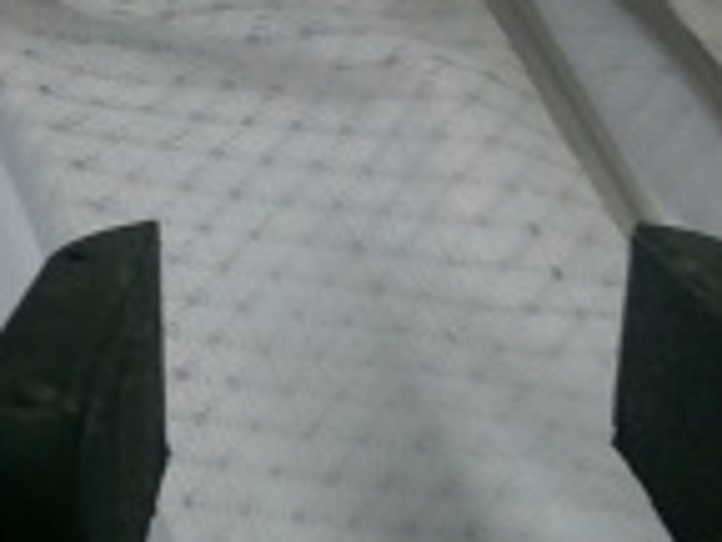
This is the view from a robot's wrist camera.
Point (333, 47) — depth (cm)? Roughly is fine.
17 cm
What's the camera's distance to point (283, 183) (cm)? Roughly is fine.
17 cm
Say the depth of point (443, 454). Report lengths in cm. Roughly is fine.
16 cm
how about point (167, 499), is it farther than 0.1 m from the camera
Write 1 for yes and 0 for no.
1
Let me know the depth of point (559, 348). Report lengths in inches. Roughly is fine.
6 in
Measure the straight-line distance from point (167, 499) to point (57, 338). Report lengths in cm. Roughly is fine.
8 cm
